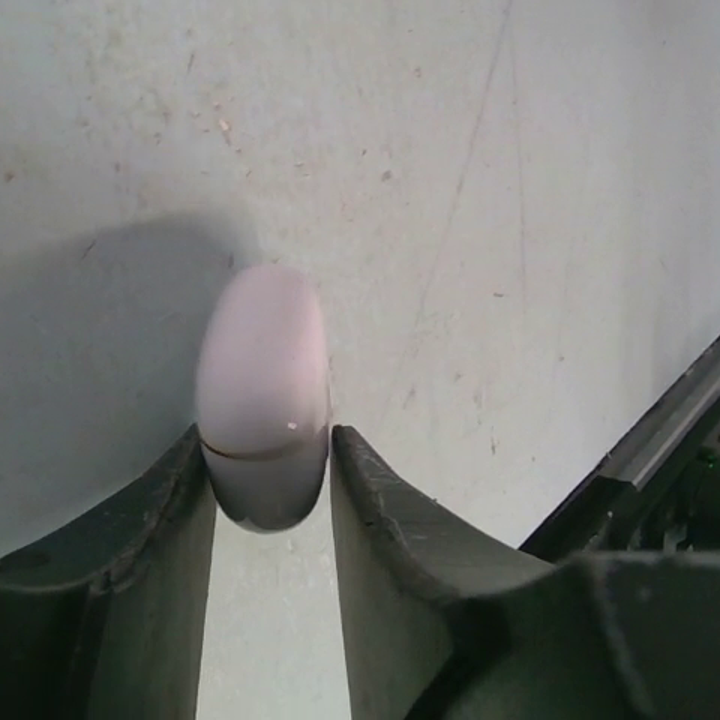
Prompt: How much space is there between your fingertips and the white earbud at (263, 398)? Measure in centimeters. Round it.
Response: About 4 centimeters

